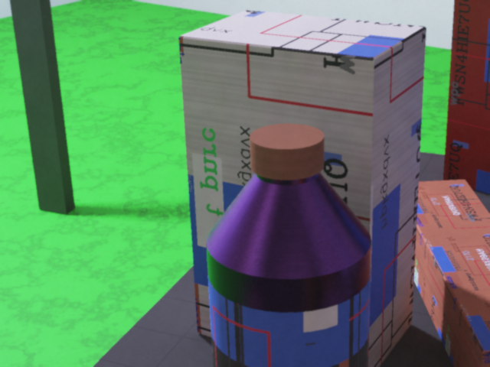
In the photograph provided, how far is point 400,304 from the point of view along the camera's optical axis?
1.547ft

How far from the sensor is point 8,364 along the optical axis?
154.9 centimetres

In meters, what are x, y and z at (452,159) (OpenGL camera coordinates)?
(0.160, 0.019, -0.670)

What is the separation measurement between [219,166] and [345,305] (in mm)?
122

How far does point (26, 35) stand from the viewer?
196.3 cm

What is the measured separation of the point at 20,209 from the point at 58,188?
0.137m

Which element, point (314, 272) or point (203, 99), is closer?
point (314, 272)

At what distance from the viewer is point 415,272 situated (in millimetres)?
535

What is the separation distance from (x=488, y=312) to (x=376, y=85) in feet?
0.441

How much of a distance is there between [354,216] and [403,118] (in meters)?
0.082

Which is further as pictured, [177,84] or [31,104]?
[177,84]

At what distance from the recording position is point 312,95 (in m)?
0.399

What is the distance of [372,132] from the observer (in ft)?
1.280

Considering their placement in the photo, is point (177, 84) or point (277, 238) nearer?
point (277, 238)

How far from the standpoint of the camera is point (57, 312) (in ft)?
5.597

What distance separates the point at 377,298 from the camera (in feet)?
1.430

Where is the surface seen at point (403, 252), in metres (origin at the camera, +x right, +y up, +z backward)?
(0.084, -0.037, -0.460)
